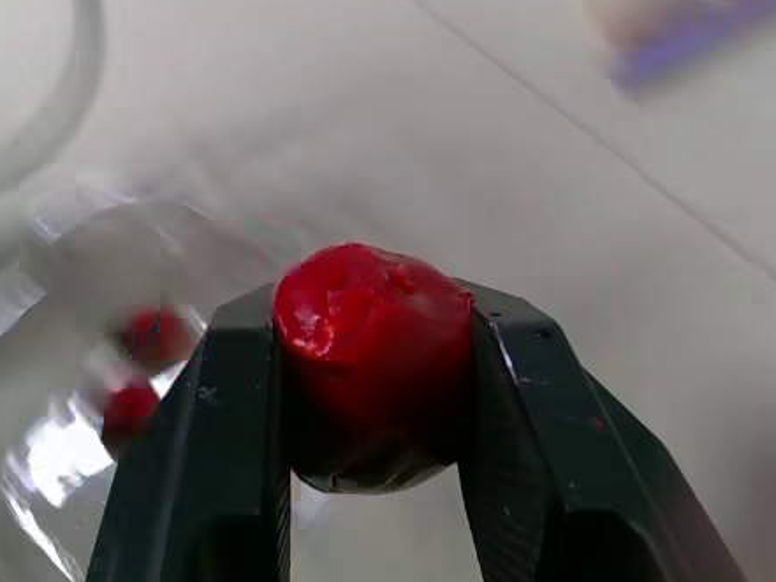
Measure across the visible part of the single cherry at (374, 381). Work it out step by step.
Physical size ≈ 2.8 cm
Edges: (374, 248), (374, 491)
Apparent size = 491 - 248 = 243 px
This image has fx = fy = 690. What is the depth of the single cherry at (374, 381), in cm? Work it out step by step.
Depth = focal length * physical size / apparent size = 690 * 2.8 / 243 = 8.0 cm
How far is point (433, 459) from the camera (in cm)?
7.9
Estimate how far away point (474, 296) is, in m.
0.084
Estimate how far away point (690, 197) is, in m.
0.324
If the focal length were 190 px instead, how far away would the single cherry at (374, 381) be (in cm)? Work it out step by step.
Depth = focal length * physical size / apparent size = 190 * 2.8 / 243 = 2.2 cm
